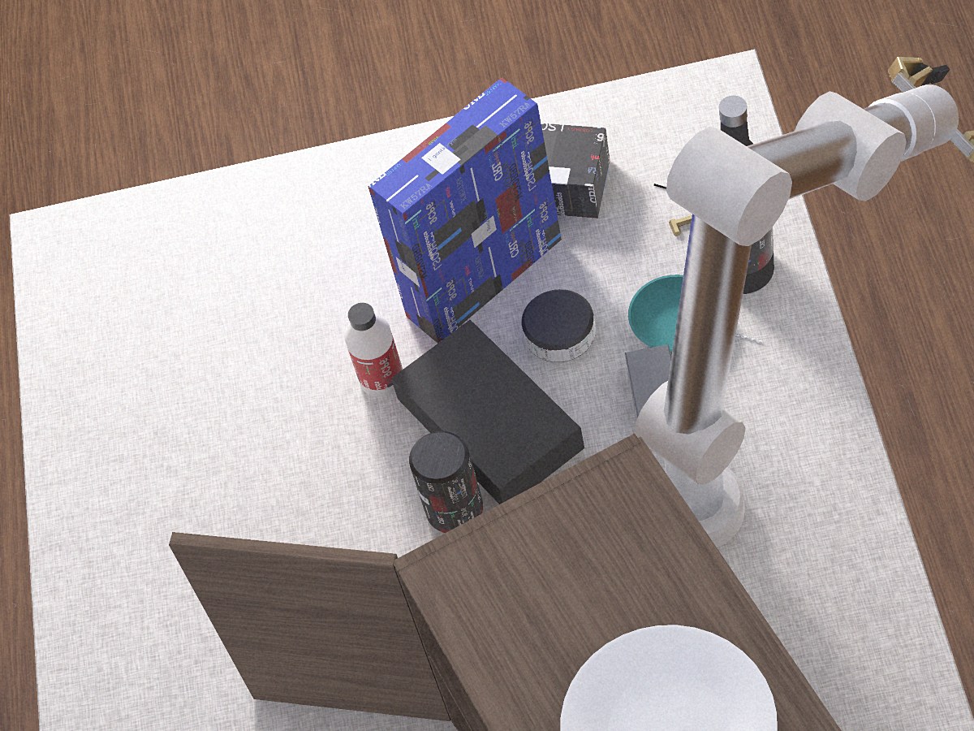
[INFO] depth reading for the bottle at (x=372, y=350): 8 ft
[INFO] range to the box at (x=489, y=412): 8 ft
